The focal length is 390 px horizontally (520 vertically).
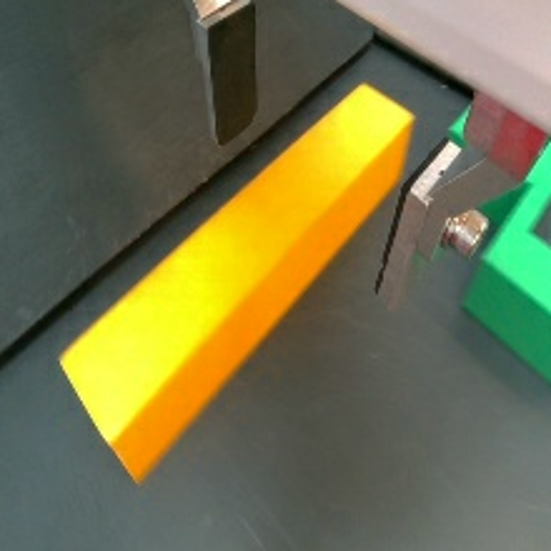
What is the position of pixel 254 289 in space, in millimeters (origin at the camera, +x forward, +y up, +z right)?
(170, -4, -9)

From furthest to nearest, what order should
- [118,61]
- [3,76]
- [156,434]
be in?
[118,61]
[3,76]
[156,434]

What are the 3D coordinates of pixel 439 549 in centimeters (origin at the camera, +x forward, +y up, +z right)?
(15.4, -8.2, 6.5)

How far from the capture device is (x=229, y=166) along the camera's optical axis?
25.8 cm

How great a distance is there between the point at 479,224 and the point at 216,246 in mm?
108

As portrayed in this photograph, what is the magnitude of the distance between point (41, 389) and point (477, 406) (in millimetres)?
206

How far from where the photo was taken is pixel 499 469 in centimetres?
16.8

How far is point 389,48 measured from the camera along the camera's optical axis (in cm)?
32.5

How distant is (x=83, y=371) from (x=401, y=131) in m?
0.184

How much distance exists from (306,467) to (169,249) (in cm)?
11.9

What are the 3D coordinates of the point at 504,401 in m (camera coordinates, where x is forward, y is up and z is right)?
(0.182, -0.045, 0.108)

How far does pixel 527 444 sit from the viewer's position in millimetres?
172

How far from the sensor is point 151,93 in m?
0.223

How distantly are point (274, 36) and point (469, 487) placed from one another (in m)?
0.230

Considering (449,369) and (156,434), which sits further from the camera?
(449,369)

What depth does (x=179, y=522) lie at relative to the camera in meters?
0.160

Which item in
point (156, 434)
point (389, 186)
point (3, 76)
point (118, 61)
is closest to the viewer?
point (156, 434)

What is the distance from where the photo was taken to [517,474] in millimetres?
167

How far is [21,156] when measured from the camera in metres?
0.189

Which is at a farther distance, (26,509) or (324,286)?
(324,286)

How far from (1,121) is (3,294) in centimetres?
6.1

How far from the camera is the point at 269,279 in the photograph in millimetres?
176
